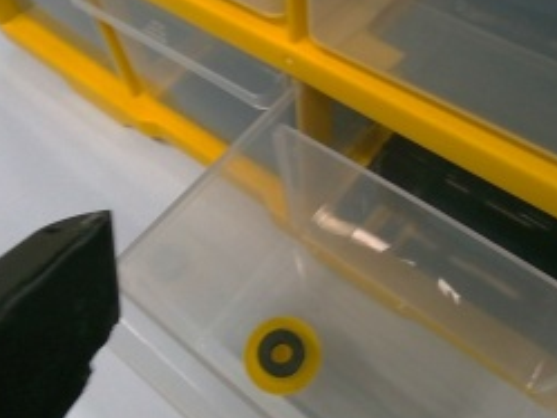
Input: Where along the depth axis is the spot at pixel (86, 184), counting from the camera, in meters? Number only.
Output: 0.274
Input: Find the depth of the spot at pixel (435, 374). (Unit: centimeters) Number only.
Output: 20.5
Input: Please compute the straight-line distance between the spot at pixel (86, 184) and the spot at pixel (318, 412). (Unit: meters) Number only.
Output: 0.173
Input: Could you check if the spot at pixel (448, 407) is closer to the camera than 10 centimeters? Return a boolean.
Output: False
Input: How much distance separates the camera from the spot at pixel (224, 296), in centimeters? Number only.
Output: 23.0
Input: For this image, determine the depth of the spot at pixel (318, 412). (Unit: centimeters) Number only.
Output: 20.2
